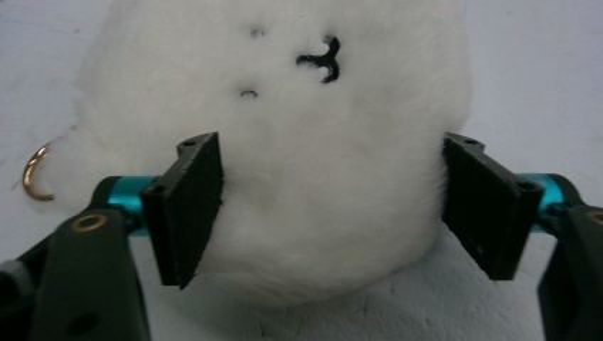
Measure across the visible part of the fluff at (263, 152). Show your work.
Physical size ≈ 14.2 cm
Edge pixels: (53, 152), (440, 152)
Size in pixels = 440 - 53 = 387 px
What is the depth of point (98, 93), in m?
0.130
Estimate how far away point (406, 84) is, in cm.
11.0
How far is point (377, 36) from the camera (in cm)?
12.2
